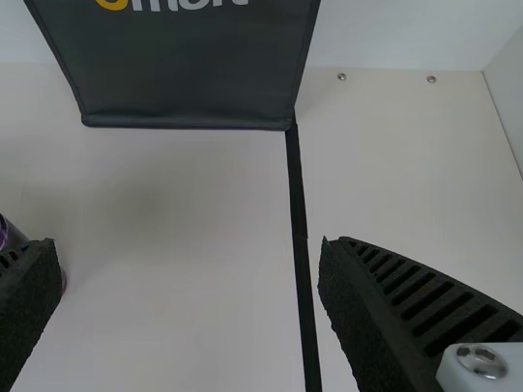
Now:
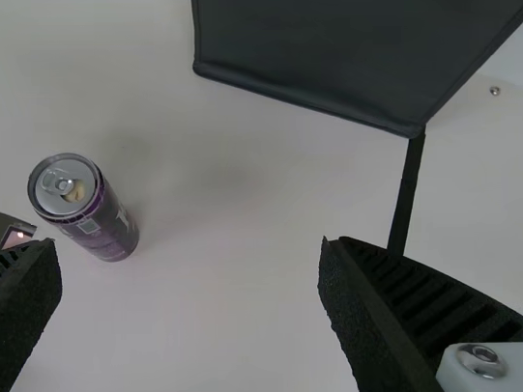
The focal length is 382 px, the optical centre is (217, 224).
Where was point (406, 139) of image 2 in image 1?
[282, 132]
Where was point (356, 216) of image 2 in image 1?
[256, 206]
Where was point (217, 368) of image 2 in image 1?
[166, 375]
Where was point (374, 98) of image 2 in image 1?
[242, 106]
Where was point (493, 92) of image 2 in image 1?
[340, 77]
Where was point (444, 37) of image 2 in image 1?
[268, 41]
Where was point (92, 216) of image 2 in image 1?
hidden
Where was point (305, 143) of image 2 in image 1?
[197, 157]
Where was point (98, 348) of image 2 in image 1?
out of view
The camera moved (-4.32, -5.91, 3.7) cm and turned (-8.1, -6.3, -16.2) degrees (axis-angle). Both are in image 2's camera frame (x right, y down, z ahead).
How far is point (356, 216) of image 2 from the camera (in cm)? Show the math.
Match in image 1: (256, 206)
Lens distortion: small
Without the rotation = (256, 206) rotated by (8.1, 6.3, 16.2) degrees = (311, 169)
Disparity in y = 169 - 216 = -47 px
Pixels from centre = 169 - 224 = -55 px
Depth = (focal length * move down - pixels from centre * move ahead) / disparity = (382 * (-5.91) - (-55) * 3.7) / (-47) = (-2257.62 - (-203.5)) / (-47) = -2054.12 / (-47) = 43.7 cm
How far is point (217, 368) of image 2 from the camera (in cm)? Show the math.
Match in image 1: (166, 375)
Lens distortion: small
Without the rotation = (166, 375) rotated by (8.1, 6.3, 16.2) degrees = (179, 301)
Disparity in y = 301 - 368 = -67 px
Pixels from centre = 301 - 224 = 77 px
Depth = (focal length * move down - pixels from centre * move ahead) / disparity = (382 * (-5.91) - 77 * 3.7) / (-67) = (-2257.62 - 284.9) / (-67) = -2542.52 / (-67) = 37.9 cm
